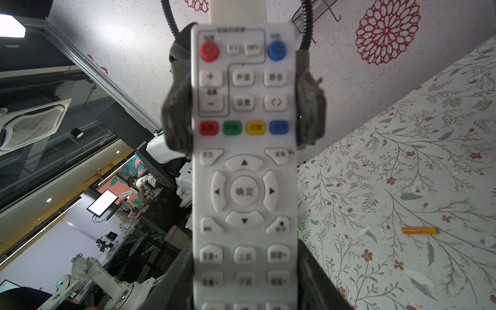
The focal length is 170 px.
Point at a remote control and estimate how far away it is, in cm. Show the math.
Pixel: (243, 59)
Edge pixels: (192, 167), (295, 166)
Size in the image = sqrt((295 - 192)**2 + (167 - 166)**2) = 103 px
Physical size ~ 4.7 cm
Depth = focal length * physical size / size in the image = 170 * 4.7 / 103 = 7.8 cm
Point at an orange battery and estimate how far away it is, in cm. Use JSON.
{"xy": [426, 230], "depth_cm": 28.0}
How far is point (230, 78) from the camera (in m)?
0.078
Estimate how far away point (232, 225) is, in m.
0.076
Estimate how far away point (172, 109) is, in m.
0.067
